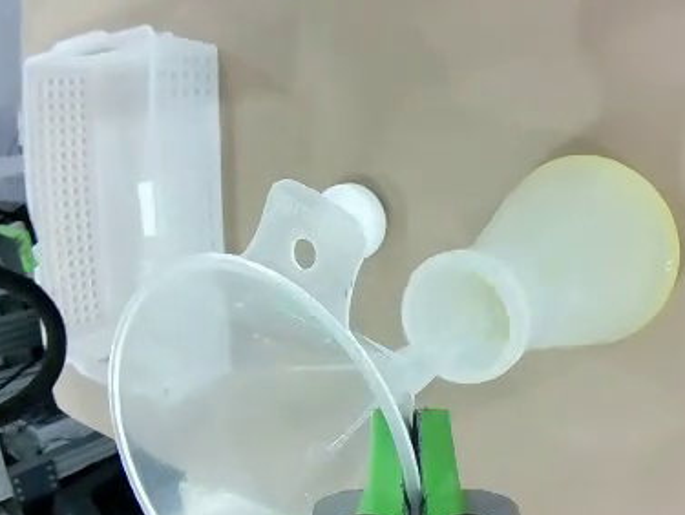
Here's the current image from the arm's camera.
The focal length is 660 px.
Looking at this photo, is point column 106, row 152 farther from the camera than point column 373, row 159? (yes/no)
=> Yes
Taking point column 408, row 94 as the closer one, how much farther is point column 77, row 179?
=> 8 in behind.
What is the Euclidean distance between point column 660, row 53 and point column 77, row 179?
=> The distance is about 21 in.
I'd like to know the distance between point column 141, row 24 and point column 200, row 176.
=> They're about 7 in apart.
Which one is closer to the lens, point column 141, row 24 or point column 660, row 53, in this image?
=> The closer one is point column 660, row 53.
